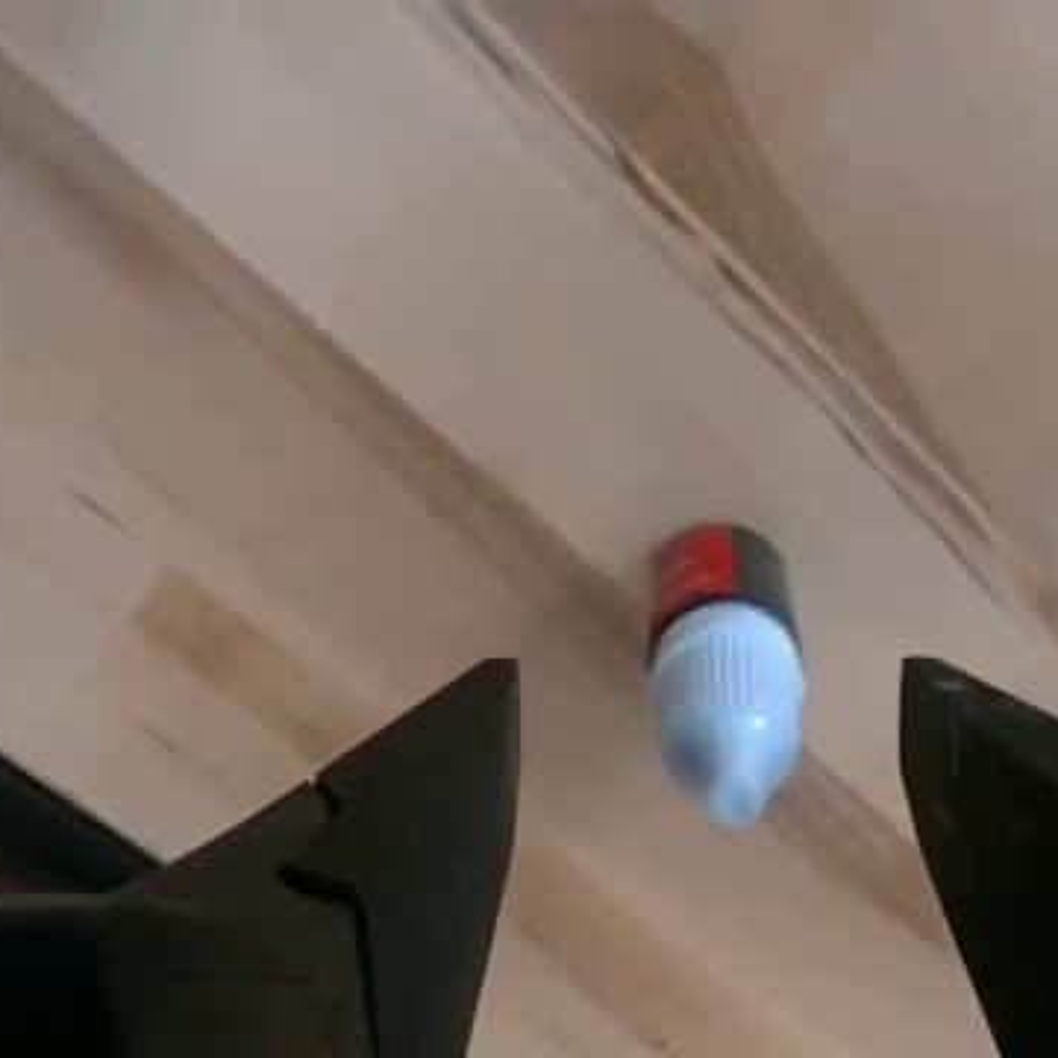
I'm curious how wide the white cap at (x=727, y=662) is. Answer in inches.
0.6 in
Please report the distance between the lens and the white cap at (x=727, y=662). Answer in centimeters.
10.1 cm
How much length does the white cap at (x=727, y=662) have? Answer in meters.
0.023 m
